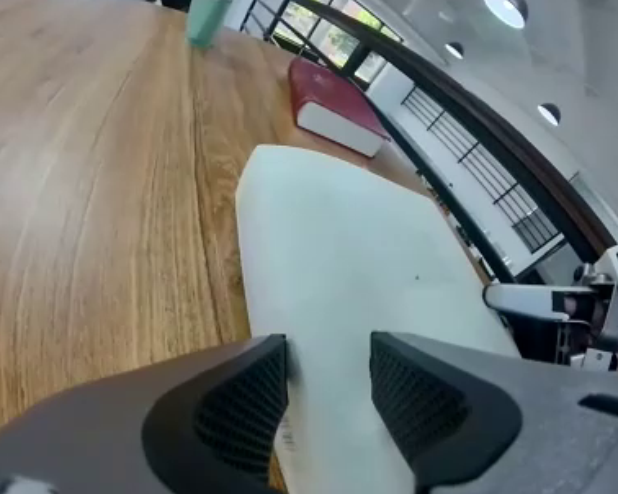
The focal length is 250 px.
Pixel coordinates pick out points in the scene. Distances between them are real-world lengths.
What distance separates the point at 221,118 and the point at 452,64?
7589 mm

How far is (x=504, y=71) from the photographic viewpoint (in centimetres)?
384.7

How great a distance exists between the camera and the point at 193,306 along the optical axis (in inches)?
6.15

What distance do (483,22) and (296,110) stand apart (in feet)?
21.054

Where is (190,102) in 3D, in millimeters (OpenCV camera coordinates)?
(-156, -180, 270)

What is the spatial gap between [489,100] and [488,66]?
0.879 metres

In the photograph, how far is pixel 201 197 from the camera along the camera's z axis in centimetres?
20.6

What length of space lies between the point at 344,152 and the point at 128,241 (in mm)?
350

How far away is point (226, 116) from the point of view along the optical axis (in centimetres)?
29.0

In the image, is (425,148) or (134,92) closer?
(134,92)

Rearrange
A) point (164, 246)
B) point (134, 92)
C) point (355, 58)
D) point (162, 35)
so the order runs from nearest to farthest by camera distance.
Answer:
1. point (164, 246)
2. point (134, 92)
3. point (162, 35)
4. point (355, 58)

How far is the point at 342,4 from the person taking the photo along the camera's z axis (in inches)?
160.05

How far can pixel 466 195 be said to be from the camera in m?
5.520

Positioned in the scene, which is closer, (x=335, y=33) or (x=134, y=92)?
(x=134, y=92)

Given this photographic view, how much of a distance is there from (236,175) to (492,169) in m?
6.779

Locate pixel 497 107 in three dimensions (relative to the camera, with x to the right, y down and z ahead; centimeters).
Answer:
(452.2, -328.6, 434.7)

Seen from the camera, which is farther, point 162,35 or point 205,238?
point 162,35

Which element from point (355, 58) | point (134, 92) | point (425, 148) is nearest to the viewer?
point (134, 92)

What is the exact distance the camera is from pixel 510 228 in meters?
4.773

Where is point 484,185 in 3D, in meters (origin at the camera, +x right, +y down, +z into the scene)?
(4.375, -1.452, 5.133)

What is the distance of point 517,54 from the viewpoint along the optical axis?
3.458 metres

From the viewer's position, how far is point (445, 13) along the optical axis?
310.5 centimetres

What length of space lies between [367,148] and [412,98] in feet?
25.004
